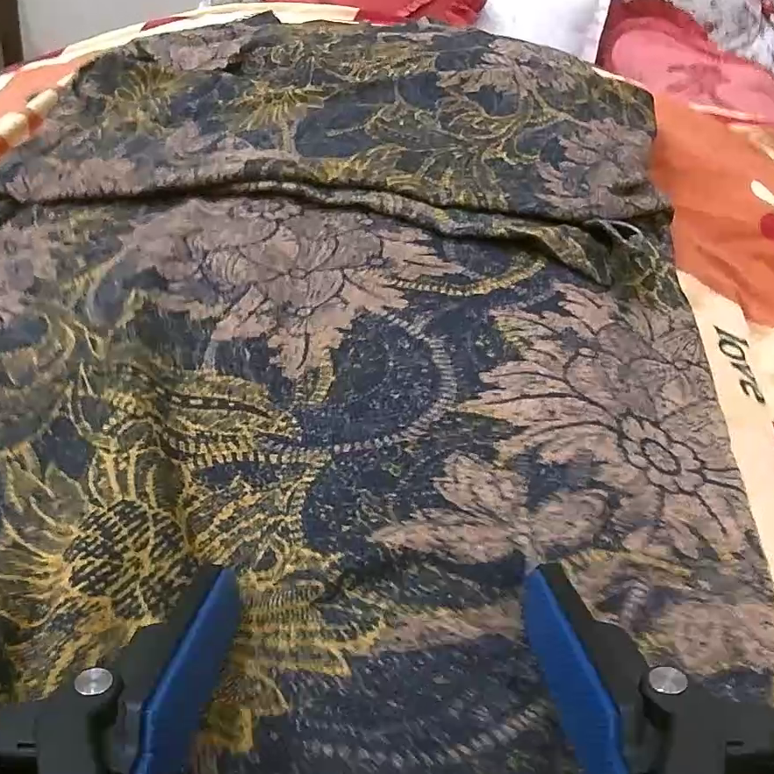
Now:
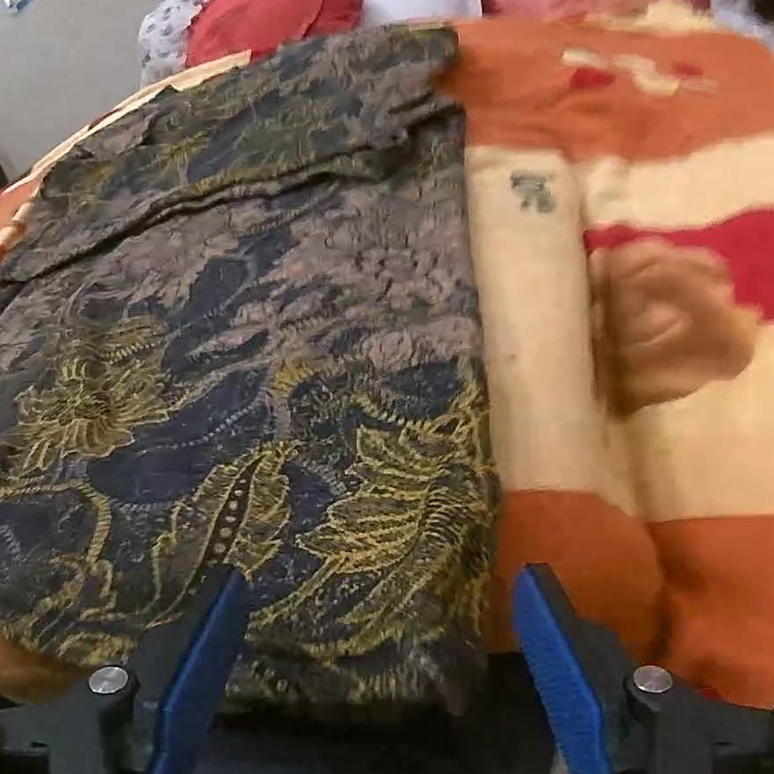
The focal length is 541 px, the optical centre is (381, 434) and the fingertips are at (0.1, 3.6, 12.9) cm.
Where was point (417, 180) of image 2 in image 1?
[641, 304]
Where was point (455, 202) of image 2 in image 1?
[707, 374]
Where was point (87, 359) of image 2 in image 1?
[153, 451]
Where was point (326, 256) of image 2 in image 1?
[576, 410]
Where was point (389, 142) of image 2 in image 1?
[621, 238]
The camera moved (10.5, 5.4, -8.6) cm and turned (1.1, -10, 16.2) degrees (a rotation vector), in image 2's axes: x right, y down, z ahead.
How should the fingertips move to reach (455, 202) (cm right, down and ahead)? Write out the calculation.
In image 1: (707, 374)
Lens distortion: too large to triangulate
Depth by eye ≈ 24.2 cm
Right of the camera ≈ 3.6 cm
Down from the camera ≈ -11.2 cm
From the fingertips = (right, down, depth) − fingertips = (3.6, -11.2, 24.2) − (0.1, 3.6, 12.9) = (3.5, -14.8, 11.3) cm
Is that point where the fingertips would close? no
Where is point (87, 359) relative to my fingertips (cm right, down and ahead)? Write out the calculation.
In image 1: (153, 451)
Lens distortion: too large to triangulate
Depth by eye ≈ 22.1 cm
Right of the camera ≈ -13.6 cm
Down from the camera ≈ -3.5 cm
From the fingertips = (right, down, depth) − fingertips = (-13.6, -3.5, 22.1) − (0.1, 3.6, 12.9) = (-13.7, -7.1, 9.2) cm
Is that point where the fingertips would close? no
